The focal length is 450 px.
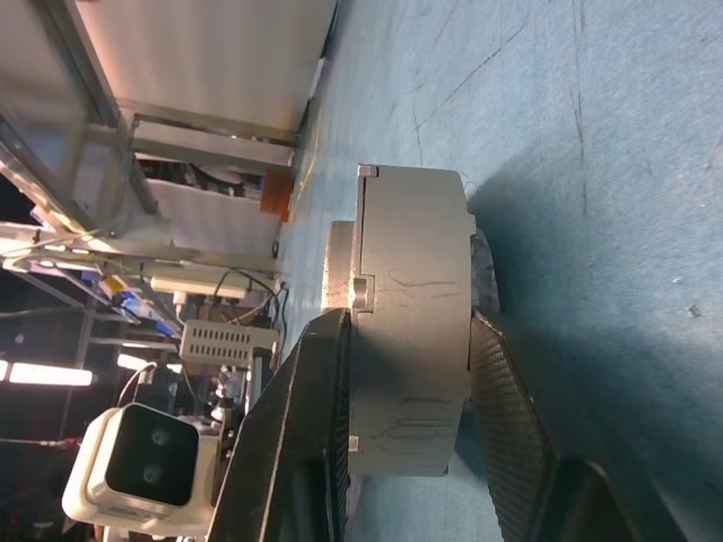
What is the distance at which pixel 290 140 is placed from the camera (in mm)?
1009

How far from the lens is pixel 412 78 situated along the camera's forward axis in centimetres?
24.8

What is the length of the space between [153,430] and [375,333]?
6.41 inches

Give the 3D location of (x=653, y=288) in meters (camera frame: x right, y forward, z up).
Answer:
(0.056, 0.082, -0.003)

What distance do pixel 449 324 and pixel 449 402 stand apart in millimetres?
18

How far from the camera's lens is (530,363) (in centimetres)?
7.1

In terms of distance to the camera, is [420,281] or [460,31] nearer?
[420,281]

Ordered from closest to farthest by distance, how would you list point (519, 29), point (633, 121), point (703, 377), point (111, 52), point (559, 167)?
1. point (703, 377)
2. point (633, 121)
3. point (559, 167)
4. point (519, 29)
5. point (111, 52)

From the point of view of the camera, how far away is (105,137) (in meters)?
0.95

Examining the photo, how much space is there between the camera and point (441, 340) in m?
0.09

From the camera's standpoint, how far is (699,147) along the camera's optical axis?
78 mm

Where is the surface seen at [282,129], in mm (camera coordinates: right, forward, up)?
(-168, 999, 323)

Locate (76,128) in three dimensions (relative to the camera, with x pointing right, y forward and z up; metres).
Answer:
(-0.541, 0.842, 0.278)

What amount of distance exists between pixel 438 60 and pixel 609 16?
0.12m

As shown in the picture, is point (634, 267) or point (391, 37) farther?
point (391, 37)

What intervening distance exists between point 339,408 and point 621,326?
2.36 inches

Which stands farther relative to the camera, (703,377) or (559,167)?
(559,167)

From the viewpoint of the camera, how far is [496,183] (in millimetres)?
143

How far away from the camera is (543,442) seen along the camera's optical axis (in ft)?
0.20

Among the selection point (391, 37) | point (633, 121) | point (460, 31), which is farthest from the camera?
point (391, 37)

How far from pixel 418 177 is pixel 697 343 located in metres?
0.07

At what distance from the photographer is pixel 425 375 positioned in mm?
93
